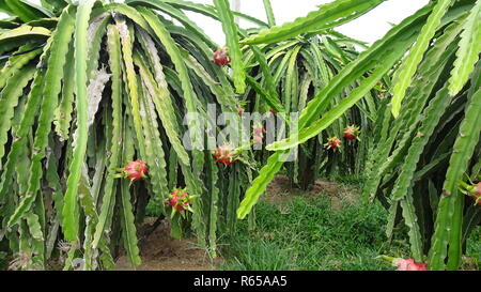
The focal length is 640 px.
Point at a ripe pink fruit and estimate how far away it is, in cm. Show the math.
Pixel: (408, 264)
Endpoints: (392, 262), (427, 267)
Size in the image = sqrt((427 - 392)^2 + (267 - 262)^2) = 35 px
Physical size ≈ 12.0 cm
Depth = focal length * physical size / size in the image = 640 * 12.0 / 35 = 219.4 cm
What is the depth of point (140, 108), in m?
2.67
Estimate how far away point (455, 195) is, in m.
2.13
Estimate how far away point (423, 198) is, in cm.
249.6
